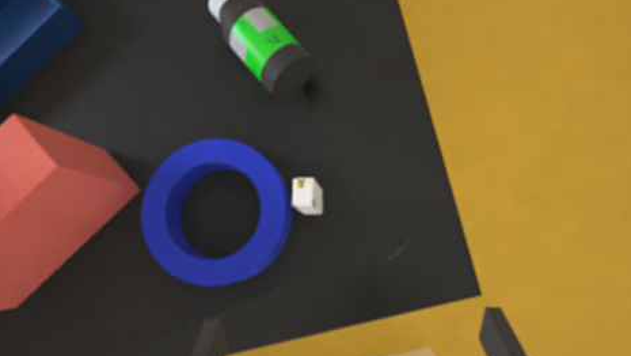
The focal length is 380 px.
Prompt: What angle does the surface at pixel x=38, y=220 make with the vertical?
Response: 0 deg.

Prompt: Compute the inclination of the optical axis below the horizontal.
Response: 75 deg.

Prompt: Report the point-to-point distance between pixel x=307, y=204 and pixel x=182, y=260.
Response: 11.1 cm.

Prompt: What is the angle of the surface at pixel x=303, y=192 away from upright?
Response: 90 deg.

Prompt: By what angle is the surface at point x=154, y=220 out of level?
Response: 0 deg.

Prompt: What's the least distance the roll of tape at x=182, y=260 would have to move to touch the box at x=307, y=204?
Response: 1.1 cm.

